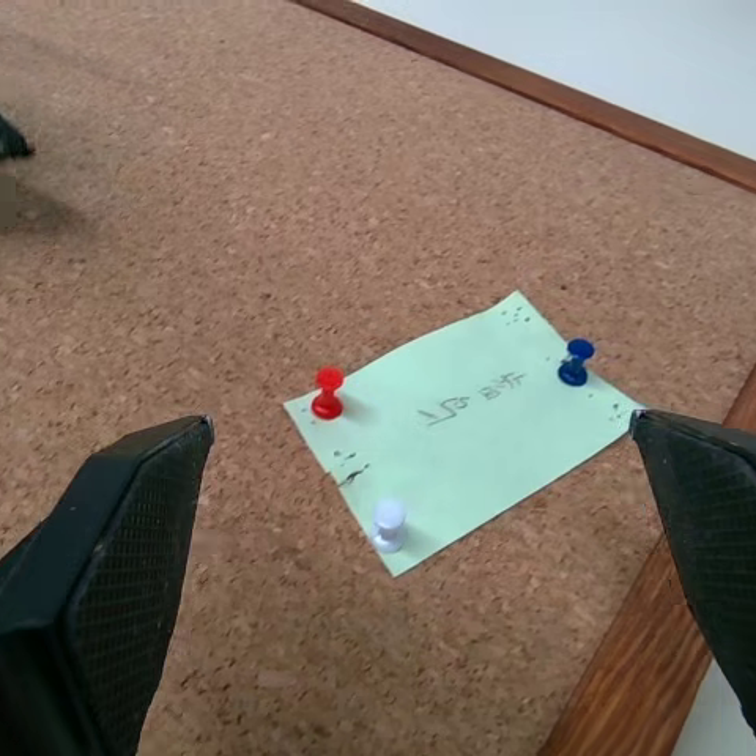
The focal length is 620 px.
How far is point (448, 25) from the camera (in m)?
0.305
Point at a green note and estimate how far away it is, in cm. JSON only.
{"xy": [463, 424], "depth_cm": 15.1}
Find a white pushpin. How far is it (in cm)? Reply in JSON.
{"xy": [388, 523], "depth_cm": 12.3}
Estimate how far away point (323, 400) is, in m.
0.152
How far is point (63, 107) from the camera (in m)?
0.231
